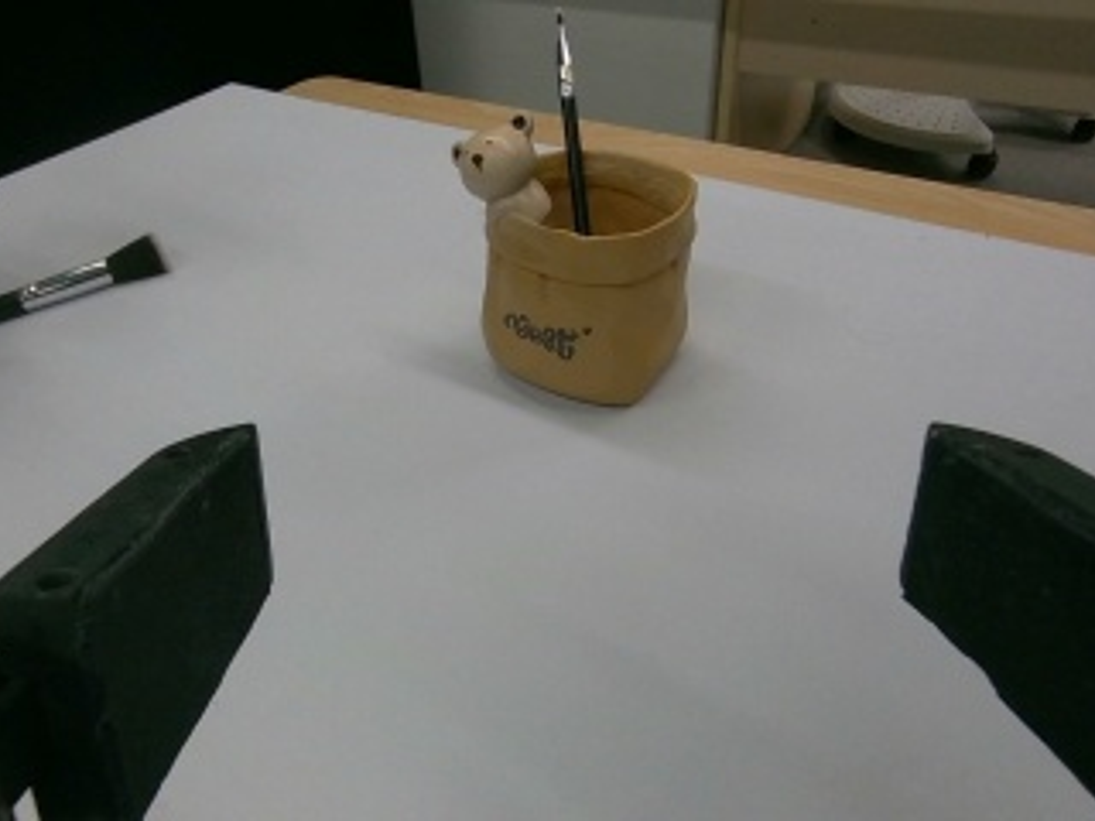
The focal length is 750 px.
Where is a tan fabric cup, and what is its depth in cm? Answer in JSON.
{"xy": [583, 319], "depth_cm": 27.0}
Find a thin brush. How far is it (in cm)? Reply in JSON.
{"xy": [135, 265], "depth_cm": 40.5}
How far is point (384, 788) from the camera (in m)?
0.193
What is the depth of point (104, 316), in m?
0.382
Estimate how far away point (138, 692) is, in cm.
6.6
